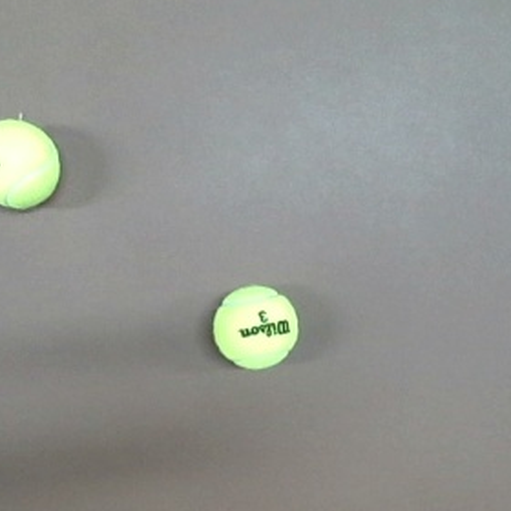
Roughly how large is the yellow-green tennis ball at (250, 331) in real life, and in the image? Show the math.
Physical span ~ 6.7 cm
Endpoints: (225, 357), (285, 297)
Span in the image = sqrt((285 - 225)**2 + (357 - 297)**2) = 85 px
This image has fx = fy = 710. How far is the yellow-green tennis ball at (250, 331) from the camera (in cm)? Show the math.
Distance from the camera = focal length * physical span / span in the image = 710 * 6.7 / 85 = 56.0 cm
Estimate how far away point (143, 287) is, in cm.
60.8
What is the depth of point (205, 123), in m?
0.583
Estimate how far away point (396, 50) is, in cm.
57.0
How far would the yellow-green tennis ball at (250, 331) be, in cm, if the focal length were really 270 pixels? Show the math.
Distance from the camera = focal length * physical span / span in the image = 270 * 6.7 / 85 = 21.3 cm
